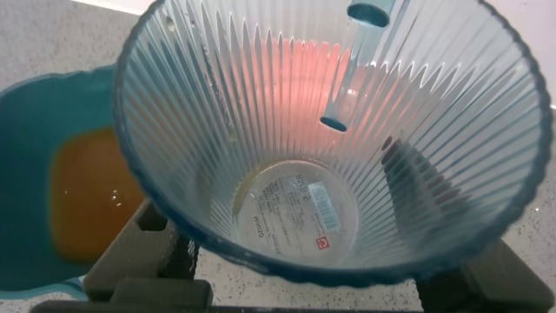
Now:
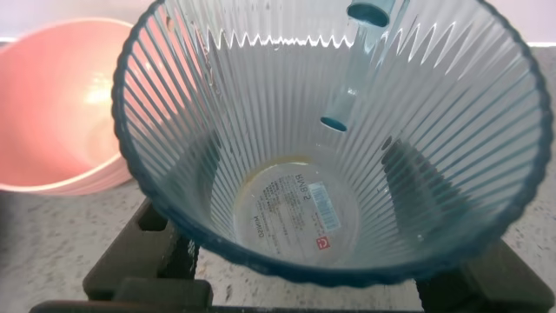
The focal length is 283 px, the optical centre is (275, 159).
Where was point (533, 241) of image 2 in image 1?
out of view
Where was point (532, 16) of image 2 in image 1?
out of view
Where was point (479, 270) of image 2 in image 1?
on the gripper
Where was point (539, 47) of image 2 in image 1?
out of view
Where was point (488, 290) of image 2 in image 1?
on the gripper
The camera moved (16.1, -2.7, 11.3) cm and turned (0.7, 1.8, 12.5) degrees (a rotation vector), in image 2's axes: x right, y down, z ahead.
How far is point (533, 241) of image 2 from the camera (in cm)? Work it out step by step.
In image 1: out of view, so can't triangulate
Depth by eye ≈ 22.8 cm
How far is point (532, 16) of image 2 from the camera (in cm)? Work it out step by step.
In image 1: out of view, so can't triangulate
Depth by eye ≈ 28.9 cm
